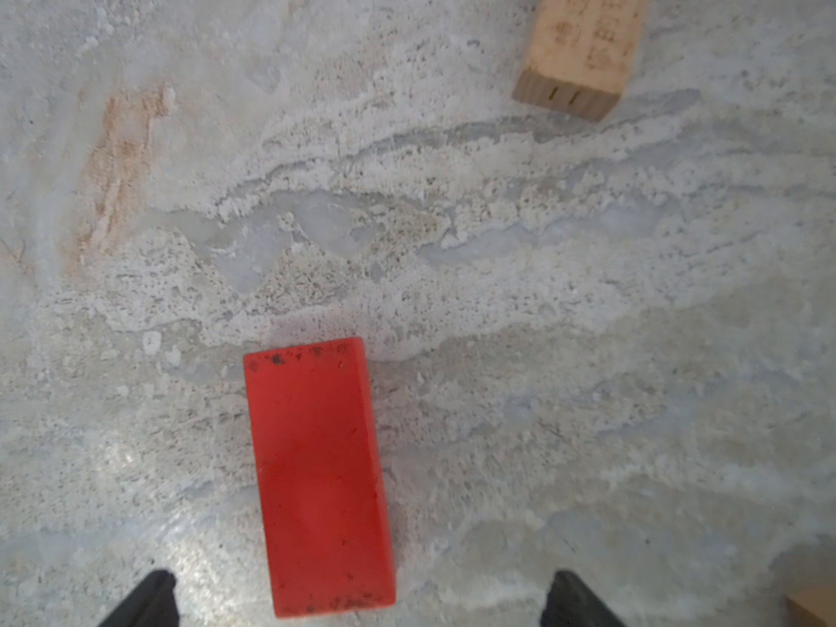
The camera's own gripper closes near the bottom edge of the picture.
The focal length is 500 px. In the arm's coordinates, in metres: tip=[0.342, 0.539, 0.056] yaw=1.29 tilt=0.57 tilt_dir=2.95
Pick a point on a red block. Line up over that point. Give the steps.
Red block: at (317, 474)
Going straight down, the gripper lands at: (374, 554)
Offset right in the image ~ -0.014 m
Offset up in the image ~ 0.018 m
Image right, in the arm's axes = (cos(yaw), sin(yaw)) = (cos(1.29), sin(1.29)) = (0.277, 0.961)
Image up, in the arm's axes = (-sin(yaw), cos(yaw)) = (-0.961, 0.277)
Move = offset right * image right + offset up * image up = -0.014 * (0.277, 0.961) + 0.018 * (-0.961, 0.277) = (-0.021, -0.008) m
New position = tip + move = (0.342, 0.539) + (-0.021, -0.008) = (0.321, 0.531) m
Distance to move = sqrt((-0.021)**2 + (-0.008)**2) = 0.022 m
Lined up to begin with (within 0.02 m)? 0.022 >= 0.02, so no
